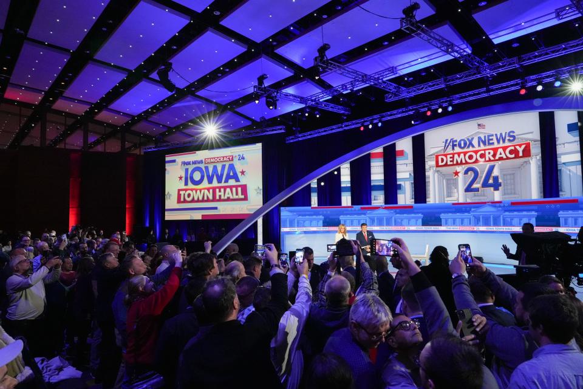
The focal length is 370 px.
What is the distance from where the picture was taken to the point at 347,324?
2.00 metres

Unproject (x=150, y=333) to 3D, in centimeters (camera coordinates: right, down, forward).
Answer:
(-102, 100, 266)

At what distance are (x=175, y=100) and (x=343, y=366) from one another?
12.0 m

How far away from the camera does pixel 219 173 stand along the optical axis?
12766 millimetres

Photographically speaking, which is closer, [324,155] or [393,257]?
[393,257]

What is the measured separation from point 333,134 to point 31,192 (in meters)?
11.6

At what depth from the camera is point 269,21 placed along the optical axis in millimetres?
7363

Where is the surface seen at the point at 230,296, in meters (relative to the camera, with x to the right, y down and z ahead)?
(-0.27, 0.46, 1.64)

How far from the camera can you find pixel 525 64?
6.82m

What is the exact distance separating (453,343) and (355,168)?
10.4 metres

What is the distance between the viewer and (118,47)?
8820 mm

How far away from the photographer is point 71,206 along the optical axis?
14.9m

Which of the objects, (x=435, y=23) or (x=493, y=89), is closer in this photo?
(x=435, y=23)

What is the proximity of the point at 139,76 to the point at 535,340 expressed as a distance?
1110cm

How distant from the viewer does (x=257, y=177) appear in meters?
12.2

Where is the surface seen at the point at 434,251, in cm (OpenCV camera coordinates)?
(105, 42, 271)

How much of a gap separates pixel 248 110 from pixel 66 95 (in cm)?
633

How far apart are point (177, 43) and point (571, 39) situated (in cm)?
804

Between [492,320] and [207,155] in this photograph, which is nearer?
[492,320]

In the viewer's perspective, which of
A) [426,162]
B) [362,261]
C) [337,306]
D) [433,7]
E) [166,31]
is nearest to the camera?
[337,306]

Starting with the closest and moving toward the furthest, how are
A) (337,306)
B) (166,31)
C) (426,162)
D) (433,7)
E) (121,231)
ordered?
(337,306) < (433,7) < (166,31) < (426,162) < (121,231)

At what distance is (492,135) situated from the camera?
874 cm

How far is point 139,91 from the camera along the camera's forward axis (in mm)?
11531
